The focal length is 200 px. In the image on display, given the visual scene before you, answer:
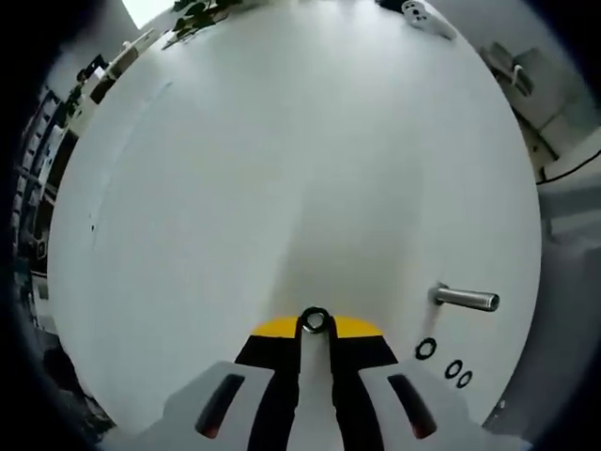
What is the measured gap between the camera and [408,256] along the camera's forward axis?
0.13 m

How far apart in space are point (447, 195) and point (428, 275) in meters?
0.07

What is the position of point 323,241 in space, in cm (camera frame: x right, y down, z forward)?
(0.8, 0.8, 13.7)

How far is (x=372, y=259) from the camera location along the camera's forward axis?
13.3 cm

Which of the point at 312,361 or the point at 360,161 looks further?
the point at 360,161

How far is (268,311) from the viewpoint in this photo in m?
0.13

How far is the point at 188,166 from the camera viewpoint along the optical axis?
0.511ft

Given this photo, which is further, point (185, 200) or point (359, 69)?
point (359, 69)

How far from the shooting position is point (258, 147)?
0.15m

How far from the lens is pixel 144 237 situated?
5.72 inches

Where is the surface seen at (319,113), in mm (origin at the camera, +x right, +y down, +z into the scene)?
(7, -105, 158)

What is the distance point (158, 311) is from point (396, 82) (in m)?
0.34

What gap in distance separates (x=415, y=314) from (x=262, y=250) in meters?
0.12

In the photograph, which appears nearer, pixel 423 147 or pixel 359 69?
pixel 423 147

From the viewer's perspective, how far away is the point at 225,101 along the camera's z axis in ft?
0.56

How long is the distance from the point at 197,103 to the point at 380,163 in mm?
218

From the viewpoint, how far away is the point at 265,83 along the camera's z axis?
172 millimetres

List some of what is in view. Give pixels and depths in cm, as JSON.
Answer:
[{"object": "washer", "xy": [315, 319], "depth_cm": 12.7}]
